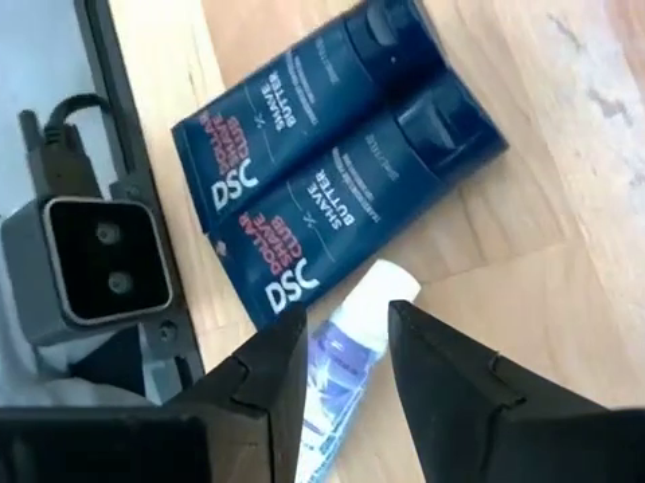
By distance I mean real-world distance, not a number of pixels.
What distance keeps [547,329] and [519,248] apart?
2.4cm

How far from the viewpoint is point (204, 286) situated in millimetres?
168

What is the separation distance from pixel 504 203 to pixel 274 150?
0.231ft

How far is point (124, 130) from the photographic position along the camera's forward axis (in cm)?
18.2

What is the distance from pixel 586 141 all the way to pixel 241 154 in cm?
10.2

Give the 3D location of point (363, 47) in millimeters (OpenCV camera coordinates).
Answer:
(11, -52, 117)

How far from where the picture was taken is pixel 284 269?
0.469ft

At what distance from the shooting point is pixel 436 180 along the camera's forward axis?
0.377ft

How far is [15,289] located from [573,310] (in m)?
0.166

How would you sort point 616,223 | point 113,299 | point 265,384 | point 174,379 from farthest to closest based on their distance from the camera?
point 174,379, point 113,299, point 616,223, point 265,384

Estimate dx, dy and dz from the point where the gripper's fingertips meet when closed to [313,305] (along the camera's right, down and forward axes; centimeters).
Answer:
(-0.9, 0.2, 3.4)

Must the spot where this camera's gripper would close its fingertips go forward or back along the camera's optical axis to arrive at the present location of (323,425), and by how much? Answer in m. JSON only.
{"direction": "forward", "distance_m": 0.018}

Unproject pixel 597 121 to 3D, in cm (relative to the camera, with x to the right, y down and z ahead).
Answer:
(7.3, -3.2, 11.8)

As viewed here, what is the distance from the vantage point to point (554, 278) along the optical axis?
0.404ft

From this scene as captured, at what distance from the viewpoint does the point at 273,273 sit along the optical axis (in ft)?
0.479

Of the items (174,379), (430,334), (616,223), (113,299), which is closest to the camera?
(430,334)

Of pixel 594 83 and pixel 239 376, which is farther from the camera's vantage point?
pixel 594 83

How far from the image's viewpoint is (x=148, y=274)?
0.508ft

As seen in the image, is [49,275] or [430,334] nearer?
[430,334]

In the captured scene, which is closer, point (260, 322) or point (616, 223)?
point (616, 223)

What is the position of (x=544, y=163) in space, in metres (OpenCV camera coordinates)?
(0.062, -0.022, 0.123)

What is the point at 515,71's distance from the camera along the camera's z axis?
0.412ft

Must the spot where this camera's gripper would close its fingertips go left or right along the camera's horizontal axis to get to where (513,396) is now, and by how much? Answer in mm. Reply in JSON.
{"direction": "right", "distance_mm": 21}

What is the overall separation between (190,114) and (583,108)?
0.127m

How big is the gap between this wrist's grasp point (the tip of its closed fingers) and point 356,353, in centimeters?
2.3

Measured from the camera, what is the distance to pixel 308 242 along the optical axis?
0.445 ft

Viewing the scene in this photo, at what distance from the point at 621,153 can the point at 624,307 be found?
0.041 meters
